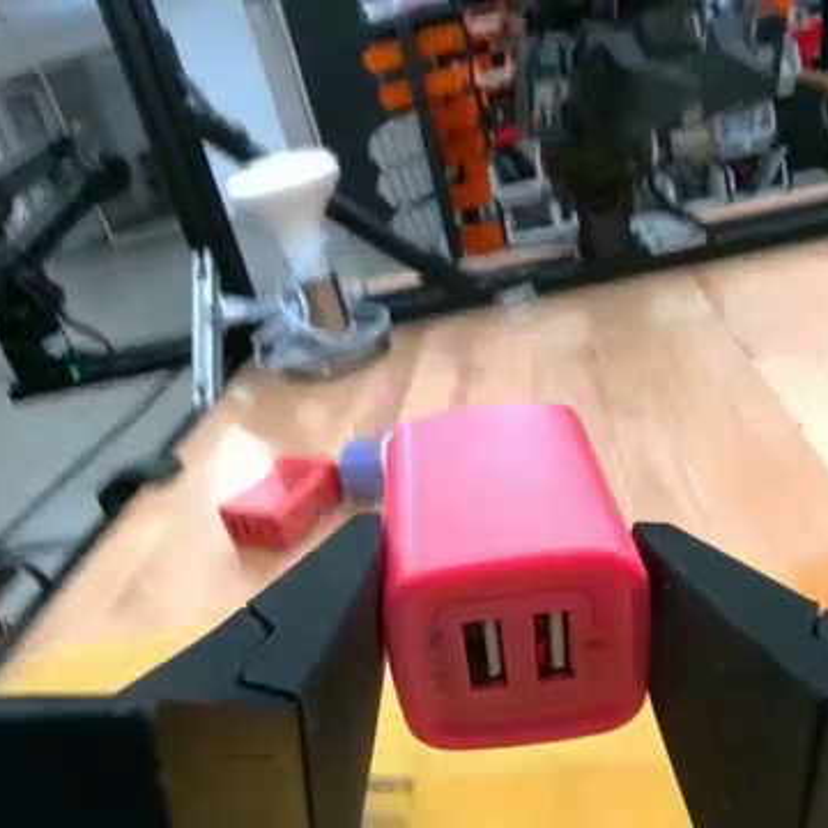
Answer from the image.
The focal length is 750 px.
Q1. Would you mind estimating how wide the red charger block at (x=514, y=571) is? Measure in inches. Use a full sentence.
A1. To fit around the red charger block at (x=514, y=571), the fingers should spread 1.1in.

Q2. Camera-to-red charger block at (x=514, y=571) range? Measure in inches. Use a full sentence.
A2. In camera coordinates, the red charger block at (x=514, y=571) has a depth of 3.3in.

